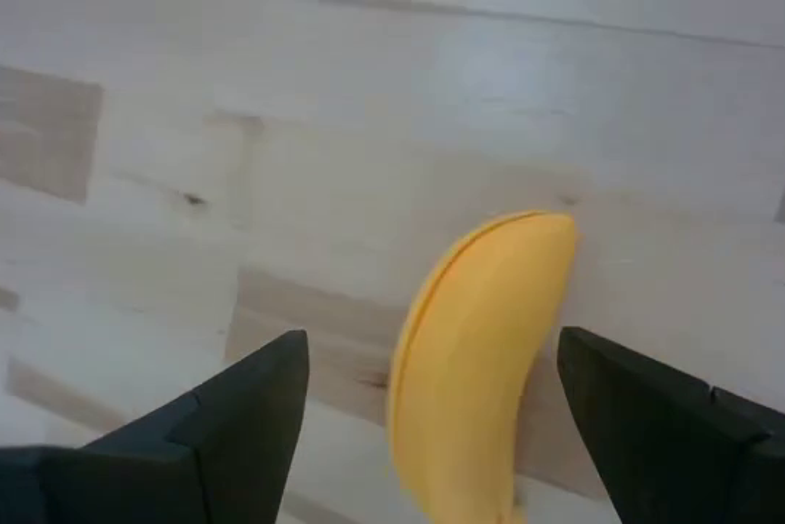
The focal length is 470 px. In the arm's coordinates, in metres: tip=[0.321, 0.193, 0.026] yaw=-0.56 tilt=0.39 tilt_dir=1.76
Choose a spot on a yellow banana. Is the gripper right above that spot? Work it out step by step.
Yellow banana: at (483, 363)
Spot straight below the gripper: (440, 336)
Offset right in the picture ~ 0.010 m
Offset up in the picture ~ -0.007 m
Picture right, in the arm's axes = (cos(yaw), sin(yaw)) = (cos(-0.56), sin(-0.56)) = (0.847, -0.531)
Picture up, in the arm's axes = (-sin(yaw), cos(yaw)) = (0.531, 0.847)
Move = offset right * picture right + offset up * picture up = 0.010 * (0.847, -0.531) + (-0.007) * (0.531, 0.847) = (0.005, -0.011) m
Target = tip + move = (0.321, 0.193) + (0.005, -0.011) = (0.326, 0.182) m
Length of the move = sqrt(0.005**2 + (-0.011)**2) = 0.012 m
Lined up (within 0.02 m)? 0.012 < 0.02, so yes
